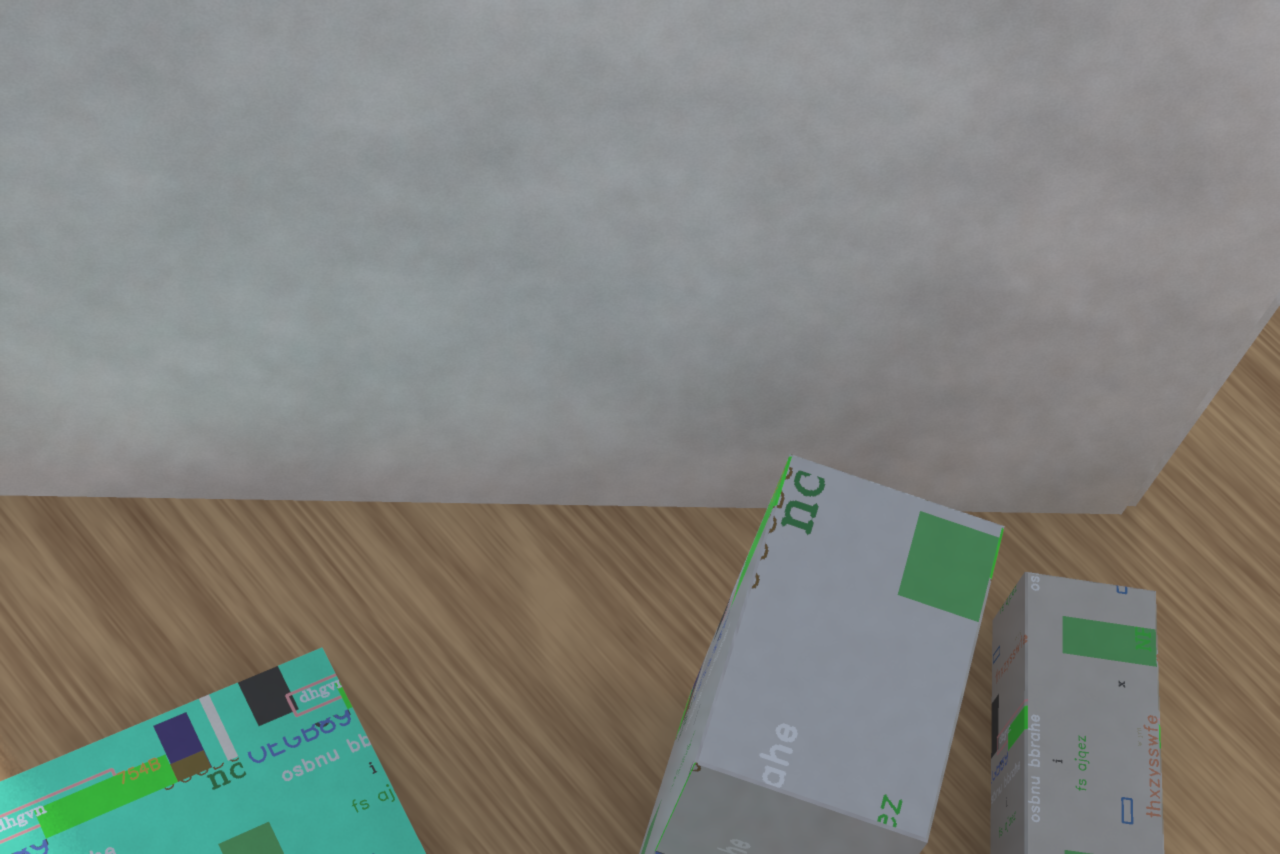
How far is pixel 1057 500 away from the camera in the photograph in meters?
0.826

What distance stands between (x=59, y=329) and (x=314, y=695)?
147 mm

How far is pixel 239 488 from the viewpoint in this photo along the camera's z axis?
30.80 inches

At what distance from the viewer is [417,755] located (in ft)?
2.466

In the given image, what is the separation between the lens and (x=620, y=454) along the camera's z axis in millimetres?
777

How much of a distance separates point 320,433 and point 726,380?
137 millimetres

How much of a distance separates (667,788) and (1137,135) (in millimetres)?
242

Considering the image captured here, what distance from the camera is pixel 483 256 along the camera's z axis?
0.666 meters

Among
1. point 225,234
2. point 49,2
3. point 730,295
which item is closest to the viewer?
point 49,2

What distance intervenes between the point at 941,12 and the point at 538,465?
259mm

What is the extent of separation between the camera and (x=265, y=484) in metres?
0.781

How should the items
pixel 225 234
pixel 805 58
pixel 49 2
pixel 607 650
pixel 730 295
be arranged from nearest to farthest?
pixel 49 2 → pixel 805 58 → pixel 225 234 → pixel 730 295 → pixel 607 650

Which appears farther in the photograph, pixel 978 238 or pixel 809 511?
pixel 978 238

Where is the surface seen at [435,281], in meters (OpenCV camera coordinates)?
(-0.062, -0.044, 0.676)

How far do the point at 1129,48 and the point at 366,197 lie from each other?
215mm

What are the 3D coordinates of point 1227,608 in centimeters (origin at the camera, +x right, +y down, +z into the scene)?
(21.6, 6.7, 82.6)

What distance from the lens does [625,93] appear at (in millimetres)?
603

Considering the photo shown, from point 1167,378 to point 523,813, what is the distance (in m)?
0.260

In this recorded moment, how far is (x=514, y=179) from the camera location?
63.4 centimetres

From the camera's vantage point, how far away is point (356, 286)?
676 mm

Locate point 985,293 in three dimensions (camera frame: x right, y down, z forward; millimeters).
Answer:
(108, -42, 700)

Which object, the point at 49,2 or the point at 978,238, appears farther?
the point at 978,238

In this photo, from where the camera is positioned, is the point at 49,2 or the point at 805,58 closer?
the point at 49,2
